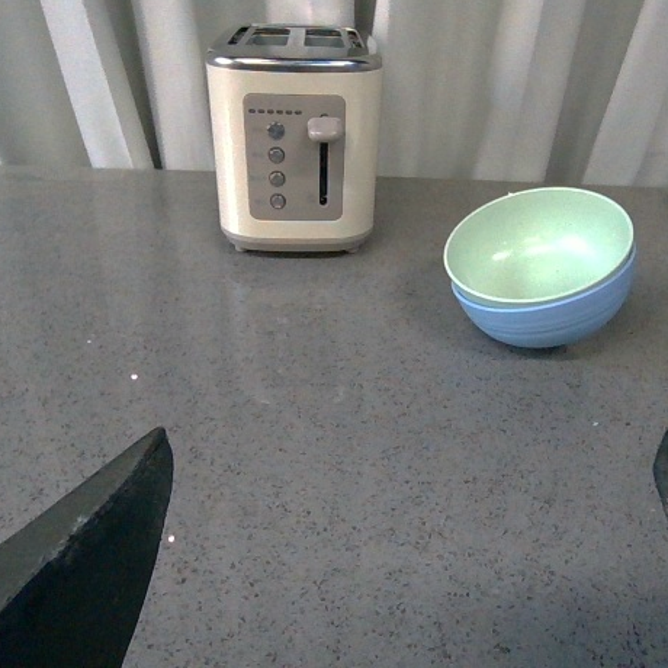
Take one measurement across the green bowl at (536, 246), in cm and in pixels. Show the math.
Actual size ≈ 13.4 cm
Edge pixels: (445, 257), (632, 234)
Size in the image = sqrt((632 - 445)^2 + (257 - 234)^2) = 188 px
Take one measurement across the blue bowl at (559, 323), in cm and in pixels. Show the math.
Actual size ≈ 11.0 cm
Edge pixels: (472, 321), (628, 290)
Size in the image = sqrt((628 - 472)^2 + (321 - 290)^2) = 159 px
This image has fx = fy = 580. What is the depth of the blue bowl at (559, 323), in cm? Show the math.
Distance from the camera = focal length * actual size / size in the image = 580 * 11.0 / 159 = 40.1 cm
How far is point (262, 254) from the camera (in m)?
0.572
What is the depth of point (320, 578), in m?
0.277
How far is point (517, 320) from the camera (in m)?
0.418
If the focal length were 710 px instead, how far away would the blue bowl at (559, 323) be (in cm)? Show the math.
Distance from the camera = focal length * actual size / size in the image = 710 * 11.0 / 159 = 49.1 cm
